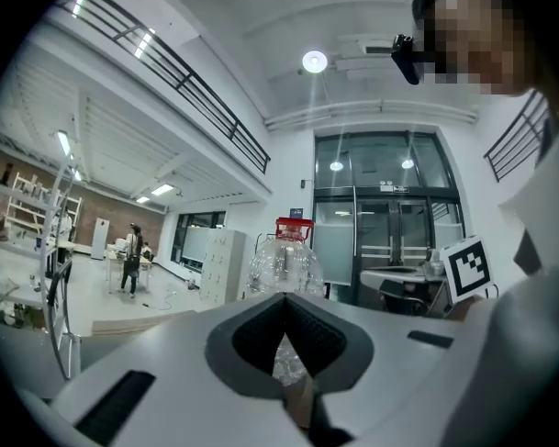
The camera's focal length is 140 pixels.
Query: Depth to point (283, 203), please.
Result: 319.8 cm.
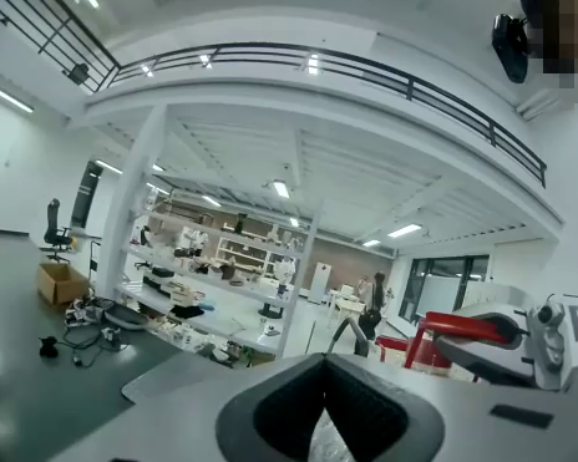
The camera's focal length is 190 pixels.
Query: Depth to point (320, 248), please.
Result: 579.2 cm.
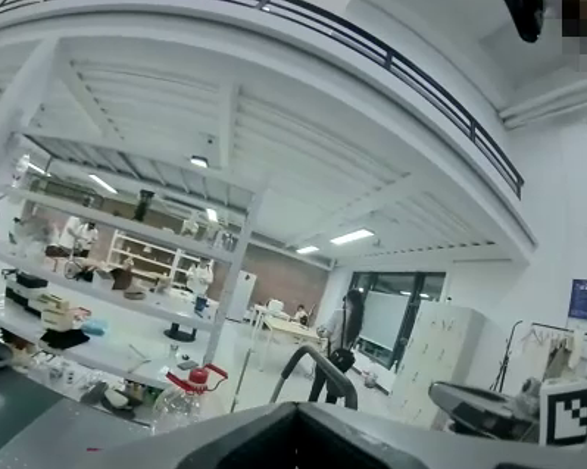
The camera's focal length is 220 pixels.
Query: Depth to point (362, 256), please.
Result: 571.7 cm.
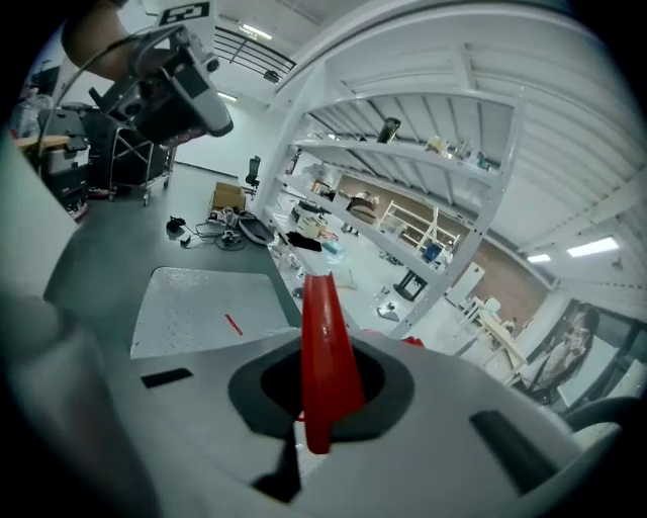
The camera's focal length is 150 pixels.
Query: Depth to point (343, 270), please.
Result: 118.1 cm.
